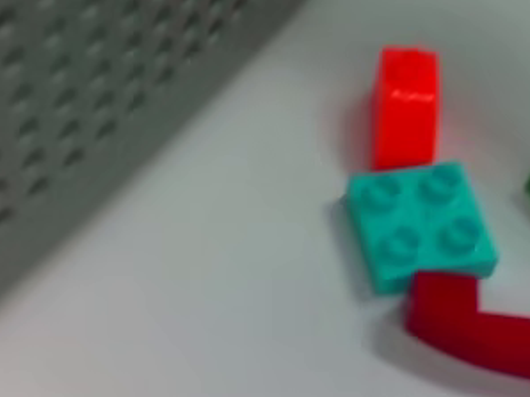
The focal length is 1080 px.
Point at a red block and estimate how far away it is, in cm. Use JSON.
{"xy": [406, 97], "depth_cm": 28.6}
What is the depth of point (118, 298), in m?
0.26
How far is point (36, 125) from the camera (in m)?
0.21
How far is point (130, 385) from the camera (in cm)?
24.5
